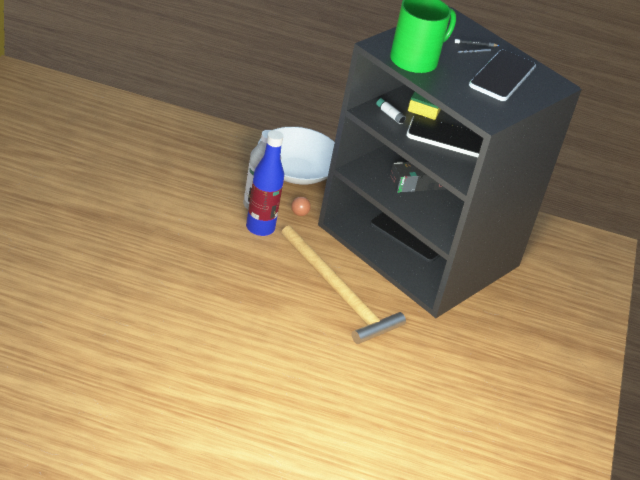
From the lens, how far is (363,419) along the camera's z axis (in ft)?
7.142

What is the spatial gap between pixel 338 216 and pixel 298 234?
119mm

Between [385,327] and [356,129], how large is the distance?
0.394 meters

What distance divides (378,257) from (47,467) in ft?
2.666

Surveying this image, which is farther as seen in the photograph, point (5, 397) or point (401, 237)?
point (401, 237)

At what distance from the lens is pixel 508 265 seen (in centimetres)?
251.3

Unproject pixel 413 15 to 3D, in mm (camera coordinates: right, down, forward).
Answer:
(169, -406, 2249)

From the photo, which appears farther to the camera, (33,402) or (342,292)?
(342,292)

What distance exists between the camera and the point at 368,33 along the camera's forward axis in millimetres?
4524

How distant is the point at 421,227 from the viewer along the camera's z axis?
92.72 inches

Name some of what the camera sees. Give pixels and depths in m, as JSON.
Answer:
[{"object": "ball", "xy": [300, 206], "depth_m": 2.542}, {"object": "mug", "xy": [421, 34], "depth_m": 2.179}]

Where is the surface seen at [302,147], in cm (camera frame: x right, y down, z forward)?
(-3.8, -20.3, 272.4)

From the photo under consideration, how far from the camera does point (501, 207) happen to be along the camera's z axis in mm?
2320

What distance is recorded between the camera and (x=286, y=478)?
205.3 cm

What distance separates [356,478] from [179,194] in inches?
30.49

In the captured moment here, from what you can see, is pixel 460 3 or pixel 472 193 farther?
pixel 460 3

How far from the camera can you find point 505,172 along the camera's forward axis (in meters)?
2.243

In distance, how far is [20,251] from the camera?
7.745ft
